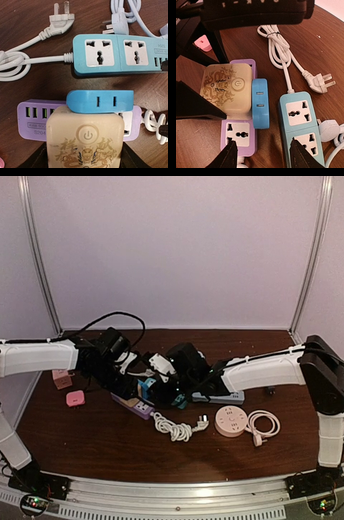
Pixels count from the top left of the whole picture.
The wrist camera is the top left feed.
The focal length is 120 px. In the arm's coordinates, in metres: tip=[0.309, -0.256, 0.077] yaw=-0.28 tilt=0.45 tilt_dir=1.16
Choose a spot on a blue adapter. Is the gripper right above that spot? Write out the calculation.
Blue adapter: at (100, 102)
Going straight down, the gripper lands at: (84, 148)
Offset right in the picture ≈ 0.011 m
Offset up in the picture ≈ 0.043 m
Picture right, in the arm's axes = (cos(yaw), sin(yaw)) = (cos(-0.28), sin(-0.28)) = (0.961, -0.276)
Picture up, in the arm's axes = (-sin(yaw), cos(yaw)) = (0.276, 0.961)
Move = offset right × picture right + offset up × picture up = 0.011 × (0.961, -0.276) + 0.043 × (0.276, 0.961) = (0.022, 0.038) m
Goal = tip + move = (0.309, -0.256) + (0.022, 0.038) = (0.331, -0.218) m
Distance to move = √(0.022² + 0.038²) = 0.044 m
Lined up (within 0.02 m)? 0.044 ≥ 0.02, so no
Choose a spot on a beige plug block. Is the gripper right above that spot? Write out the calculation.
Beige plug block: at (85, 140)
Going straight down, the gripper lands at: (84, 148)
Offset right in the picture ≈ -0.001 m
Offset up in the picture ≈ 0.017 m
Picture right, in the arm's axes = (cos(yaw), sin(yaw)) = (cos(-0.28), sin(-0.28)) = (0.961, -0.276)
Picture up, in the arm's axes = (-sin(yaw), cos(yaw)) = (0.276, 0.961)
Move = offset right × picture right + offset up × picture up = -0.001 × (0.961, -0.276) + 0.017 × (0.276, 0.961) = (0.004, 0.017) m
Goal = tip + move = (0.309, -0.256) + (0.004, 0.017) = (0.313, -0.239) m
Distance to move = √(0.004² + 0.017²) = 0.017 m
Lined up (within 0.02 m)? 0.017 < 0.02, so yes
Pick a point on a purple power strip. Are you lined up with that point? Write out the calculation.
Purple power strip: at (34, 119)
Going straight down, the gripper lands at: (84, 148)
Offset right in the picture ≈ -0.057 m
Offset up in the picture ≈ 0.015 m
Picture right, in the arm's axes = (cos(yaw), sin(yaw)) = (cos(-0.28), sin(-0.28)) = (0.961, -0.276)
Picture up, in the arm's axes = (-sin(yaw), cos(yaw)) = (0.276, 0.961)
Move = offset right × picture right + offset up × picture up = -0.057 × (0.961, -0.276) + 0.015 × (0.276, 0.961) = (-0.051, 0.030) m
Goal = tip + move = (0.309, -0.256) + (-0.051, 0.030) = (0.258, -0.226) m
Distance to move = √((-0.051)² + 0.030²) = 0.059 m
Lined up (within 0.02 m)? 0.059 ≥ 0.02, so no
